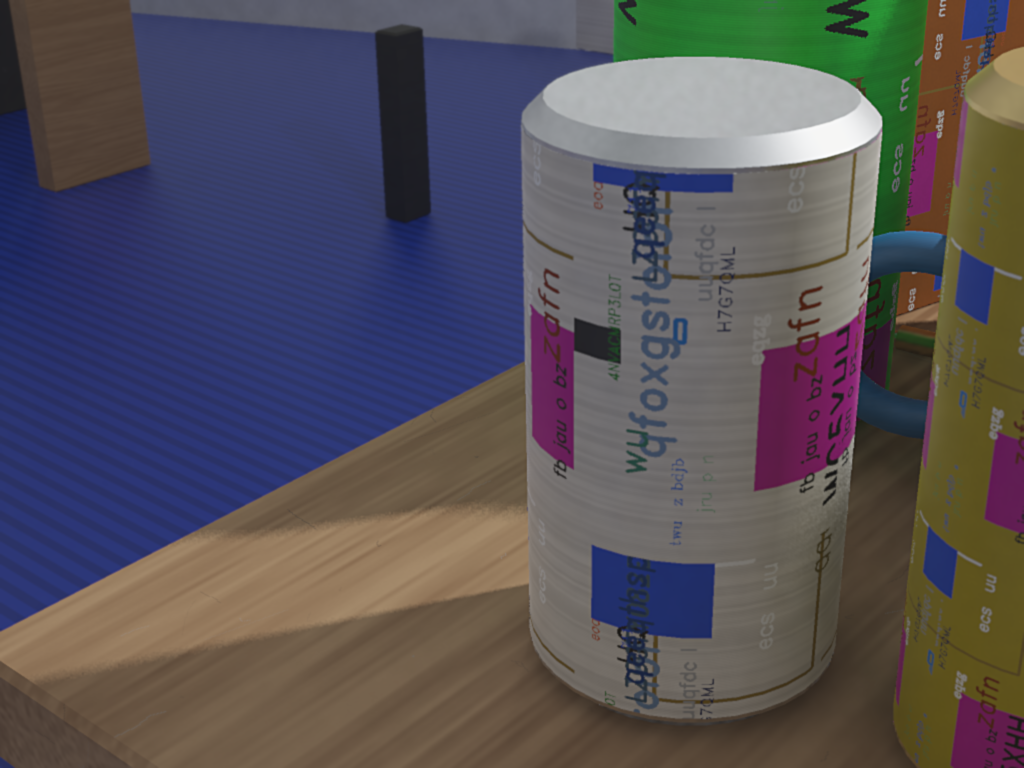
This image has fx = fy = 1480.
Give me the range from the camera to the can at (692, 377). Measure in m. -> approximately 0.260 m
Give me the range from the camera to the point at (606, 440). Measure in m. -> approximately 0.272 m
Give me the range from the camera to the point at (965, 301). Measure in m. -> approximately 0.241 m
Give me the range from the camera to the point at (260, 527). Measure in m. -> approximately 0.372 m
